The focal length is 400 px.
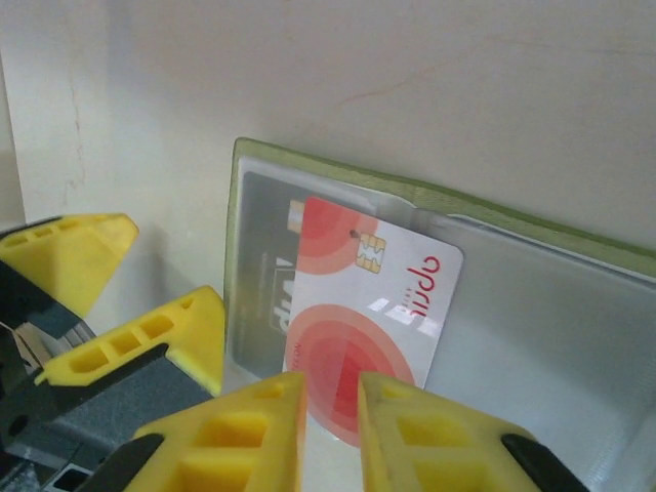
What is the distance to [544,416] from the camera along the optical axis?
11.0cm

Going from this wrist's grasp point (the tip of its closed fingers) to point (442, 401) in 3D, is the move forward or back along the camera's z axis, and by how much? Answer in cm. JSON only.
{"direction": "back", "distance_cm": 1.9}

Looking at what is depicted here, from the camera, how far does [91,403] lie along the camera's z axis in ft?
0.39

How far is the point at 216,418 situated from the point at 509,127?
0.317 feet

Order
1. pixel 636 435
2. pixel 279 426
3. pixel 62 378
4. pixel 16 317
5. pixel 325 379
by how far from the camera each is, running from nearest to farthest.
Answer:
pixel 279 426 < pixel 636 435 < pixel 62 378 < pixel 325 379 < pixel 16 317

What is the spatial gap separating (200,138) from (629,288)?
0.18 metres

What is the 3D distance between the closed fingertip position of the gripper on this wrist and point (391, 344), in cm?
4.2

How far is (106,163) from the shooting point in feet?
0.93

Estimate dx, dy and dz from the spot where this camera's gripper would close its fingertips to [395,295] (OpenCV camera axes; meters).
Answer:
(0.020, -0.018, 0.033)

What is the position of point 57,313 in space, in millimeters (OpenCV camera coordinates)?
(-146, 37, 218)

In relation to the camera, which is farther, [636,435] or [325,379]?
[325,379]

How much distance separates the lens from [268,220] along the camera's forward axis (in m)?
0.15

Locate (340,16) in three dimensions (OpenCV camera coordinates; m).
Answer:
(0.005, -0.075, 0.131)

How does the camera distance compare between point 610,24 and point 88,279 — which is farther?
point 88,279

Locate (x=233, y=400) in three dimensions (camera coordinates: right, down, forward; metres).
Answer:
(-0.017, 0.029, 0.075)

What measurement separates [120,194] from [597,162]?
0.28 m

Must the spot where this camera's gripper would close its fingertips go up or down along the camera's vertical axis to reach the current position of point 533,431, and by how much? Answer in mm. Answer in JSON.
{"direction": "down", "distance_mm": 19}

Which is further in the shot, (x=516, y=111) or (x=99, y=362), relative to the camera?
(x=99, y=362)

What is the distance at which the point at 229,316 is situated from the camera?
0.18 m

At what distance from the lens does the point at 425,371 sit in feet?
0.42

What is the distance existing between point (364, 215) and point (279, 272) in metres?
0.04

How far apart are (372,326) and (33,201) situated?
46.2 centimetres

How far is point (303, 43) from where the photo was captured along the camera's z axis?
0.472 ft

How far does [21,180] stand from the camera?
458 millimetres

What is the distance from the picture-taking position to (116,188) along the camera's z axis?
0.28m

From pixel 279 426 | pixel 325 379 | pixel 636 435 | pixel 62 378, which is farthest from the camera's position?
pixel 325 379

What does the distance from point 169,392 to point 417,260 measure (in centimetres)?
9.4
